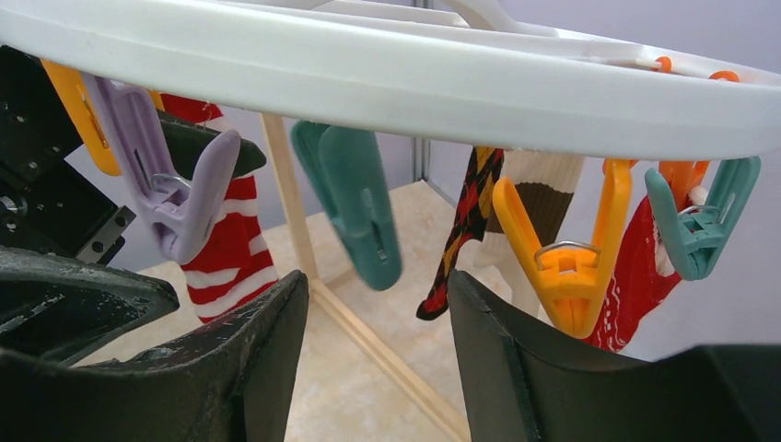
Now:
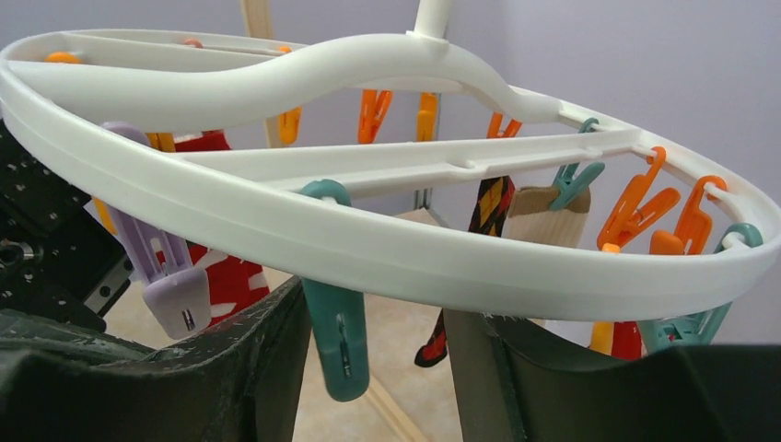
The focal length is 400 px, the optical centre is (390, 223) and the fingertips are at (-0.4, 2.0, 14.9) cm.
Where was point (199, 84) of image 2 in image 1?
out of view
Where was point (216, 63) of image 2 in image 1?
out of view
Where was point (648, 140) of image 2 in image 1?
[651, 53]
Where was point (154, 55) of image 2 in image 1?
out of view
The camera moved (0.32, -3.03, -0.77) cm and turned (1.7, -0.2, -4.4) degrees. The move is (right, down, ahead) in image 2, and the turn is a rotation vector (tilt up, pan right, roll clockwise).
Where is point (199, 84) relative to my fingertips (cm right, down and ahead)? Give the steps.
Match in image 1: out of view, so can't triangulate
Depth ≈ 14.8 cm
Right of the camera = (x − centre x) × depth ÷ focal length = (199 − 390) × 14.8 ÷ 400 = -7.1 cm
Down from the camera = (y − centre y) × depth ÷ focal length = (84 − 223) × 14.8 ÷ 400 = -5.1 cm
From the fingertips = (right, down, depth) − fingertips = (-7.1, -5.1, 14.8) − (-0.4, 2.0, 14.9) = (-6.7, -7.1, -0.1) cm
Would the fingertips close on that exact spot? no
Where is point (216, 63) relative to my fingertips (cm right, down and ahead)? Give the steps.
Match in image 1: out of view, so can't triangulate
Depth ≈ 21.4 cm
Right of the camera = (x − centre x) × depth ÷ focal length = (216 − 390) × 21.4 ÷ 400 = -9.3 cm
Down from the camera = (y − centre y) × depth ÷ focal length = (63 − 223) × 21.4 ÷ 400 = -8.6 cm
From the fingertips = (right, down, depth) − fingertips = (-9.3, -8.6, 21.4) − (-0.4, 2.0, 14.9) = (-8.9, -10.6, 6.5) cm
Would the fingertips close on that exact spot? no
